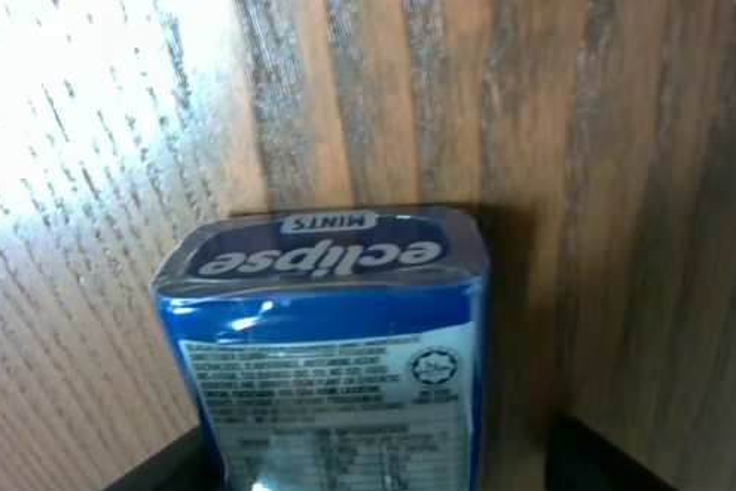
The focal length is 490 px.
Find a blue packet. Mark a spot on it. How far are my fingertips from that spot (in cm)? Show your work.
Where the fingertips would meet: pixel (384, 439), depth ≈ 9.5 cm
Blue packet: pixel (321, 304), depth ≈ 5.3 cm
Ahead = object depth - fingertip depth = 5.3 - 9.5 = -4.2 cm
Right of the fingertips ≈ -0.7 cm
Down from the fingertips ≈ -3.0 cm
Straight-line distance = sqrt(ahead^2 + right^2 + down^2) = sqrt((-4.2)^2 + (-0.7)^2 + (-3.0)^2) = 5.2 cm
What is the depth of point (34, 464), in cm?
10.2
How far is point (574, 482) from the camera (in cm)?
8.1
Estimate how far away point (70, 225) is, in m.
0.073
